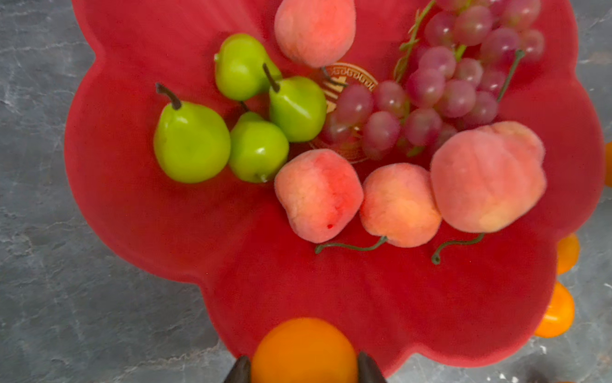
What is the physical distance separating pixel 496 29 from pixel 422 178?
91mm

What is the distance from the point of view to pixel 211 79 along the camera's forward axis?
0.165m

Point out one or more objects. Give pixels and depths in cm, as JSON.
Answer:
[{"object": "pears", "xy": [191, 139], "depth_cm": 12.2}, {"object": "orange", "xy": [305, 371], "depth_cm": 8.0}, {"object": "peaches", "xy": [318, 195], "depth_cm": 13.6}]

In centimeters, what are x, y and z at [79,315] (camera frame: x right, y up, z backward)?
(-10.5, -5.4, -14.4)

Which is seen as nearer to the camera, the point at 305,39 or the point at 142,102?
the point at 142,102

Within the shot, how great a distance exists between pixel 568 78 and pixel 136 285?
0.246 metres

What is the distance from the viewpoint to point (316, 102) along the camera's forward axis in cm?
15.5

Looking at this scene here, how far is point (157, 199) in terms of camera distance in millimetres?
126

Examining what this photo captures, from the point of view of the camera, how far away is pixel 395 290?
0.150m

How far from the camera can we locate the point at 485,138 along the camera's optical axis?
12.8 centimetres

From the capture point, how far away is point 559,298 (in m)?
0.168

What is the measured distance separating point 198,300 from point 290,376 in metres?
0.091

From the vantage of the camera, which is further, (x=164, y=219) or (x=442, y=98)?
(x=442, y=98)

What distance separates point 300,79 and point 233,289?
97 mm

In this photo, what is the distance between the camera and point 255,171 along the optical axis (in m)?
0.148

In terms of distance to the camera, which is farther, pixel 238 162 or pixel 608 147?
pixel 608 147

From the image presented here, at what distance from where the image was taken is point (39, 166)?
0.150m

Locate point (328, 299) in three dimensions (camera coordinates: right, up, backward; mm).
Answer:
(10, -46, -143)
